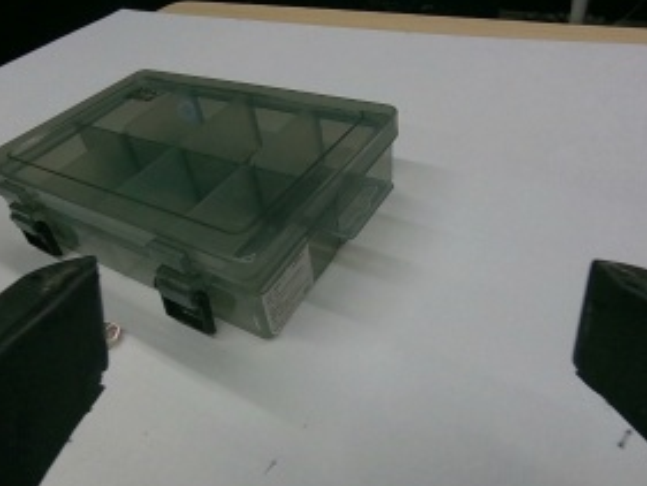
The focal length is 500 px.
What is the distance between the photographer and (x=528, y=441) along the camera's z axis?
0.577ft

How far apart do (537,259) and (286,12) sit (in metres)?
0.491

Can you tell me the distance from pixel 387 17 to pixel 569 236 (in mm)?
392

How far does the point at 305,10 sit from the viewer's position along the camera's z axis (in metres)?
0.603

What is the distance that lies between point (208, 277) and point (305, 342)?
0.165ft

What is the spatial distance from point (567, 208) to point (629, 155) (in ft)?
0.196

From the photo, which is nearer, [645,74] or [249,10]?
[645,74]

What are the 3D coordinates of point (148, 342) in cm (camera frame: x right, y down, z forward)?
(-8.0, 4.5, 22.4)

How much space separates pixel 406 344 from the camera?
21.0 cm

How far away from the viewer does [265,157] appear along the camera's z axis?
0.255m

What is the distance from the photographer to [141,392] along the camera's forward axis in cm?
20.5

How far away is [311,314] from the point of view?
0.227 metres

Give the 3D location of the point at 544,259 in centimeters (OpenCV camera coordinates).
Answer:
(10.1, 0.7, 23.5)

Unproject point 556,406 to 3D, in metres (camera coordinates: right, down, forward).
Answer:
(0.083, 0.059, 0.184)

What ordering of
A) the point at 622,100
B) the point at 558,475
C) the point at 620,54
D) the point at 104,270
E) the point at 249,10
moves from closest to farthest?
the point at 558,475 → the point at 104,270 → the point at 622,100 → the point at 620,54 → the point at 249,10

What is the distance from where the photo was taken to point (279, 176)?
24.3cm

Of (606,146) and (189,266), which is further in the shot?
(606,146)

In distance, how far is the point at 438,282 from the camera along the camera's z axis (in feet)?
0.761

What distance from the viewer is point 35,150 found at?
0.286 meters

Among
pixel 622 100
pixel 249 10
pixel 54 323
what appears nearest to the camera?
pixel 54 323

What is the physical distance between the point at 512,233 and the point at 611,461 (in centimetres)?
11.2

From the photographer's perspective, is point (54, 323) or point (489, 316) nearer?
point (54, 323)

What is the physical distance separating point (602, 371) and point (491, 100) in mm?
291
